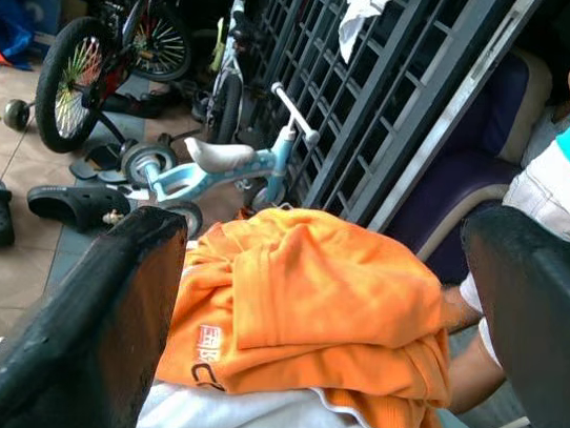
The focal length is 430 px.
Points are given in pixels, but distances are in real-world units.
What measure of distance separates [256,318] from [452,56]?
3.114 ft

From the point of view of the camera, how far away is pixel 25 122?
140.9 cm

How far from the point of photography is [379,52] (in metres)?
1.174

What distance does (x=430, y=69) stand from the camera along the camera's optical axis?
1.054 meters

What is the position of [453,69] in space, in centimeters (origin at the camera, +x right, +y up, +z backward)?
(38.4, 32.7, -94.9)

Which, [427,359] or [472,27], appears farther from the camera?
[472,27]

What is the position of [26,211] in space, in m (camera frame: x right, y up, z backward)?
(-0.707, 0.006, -1.185)

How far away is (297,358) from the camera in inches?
8.67

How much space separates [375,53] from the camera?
1.212 m

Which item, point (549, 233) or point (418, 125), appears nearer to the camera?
point (549, 233)

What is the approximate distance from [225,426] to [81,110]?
1.420 metres

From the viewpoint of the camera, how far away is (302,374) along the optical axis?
216 millimetres

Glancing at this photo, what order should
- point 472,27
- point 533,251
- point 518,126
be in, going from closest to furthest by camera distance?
point 533,251
point 472,27
point 518,126

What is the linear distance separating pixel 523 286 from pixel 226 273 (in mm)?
187

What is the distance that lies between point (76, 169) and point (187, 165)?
353 millimetres

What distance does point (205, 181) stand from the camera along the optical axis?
1.272 m

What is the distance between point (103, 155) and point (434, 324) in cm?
136.6

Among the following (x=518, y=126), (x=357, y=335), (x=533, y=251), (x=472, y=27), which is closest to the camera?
(x=533, y=251)

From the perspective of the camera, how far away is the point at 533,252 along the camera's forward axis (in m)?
0.074

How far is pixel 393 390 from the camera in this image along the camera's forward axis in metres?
0.226

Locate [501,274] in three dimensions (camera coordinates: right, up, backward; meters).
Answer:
(0.044, -0.012, -0.086)

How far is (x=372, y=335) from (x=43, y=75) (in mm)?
1250

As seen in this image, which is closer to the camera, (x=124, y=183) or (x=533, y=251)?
(x=533, y=251)
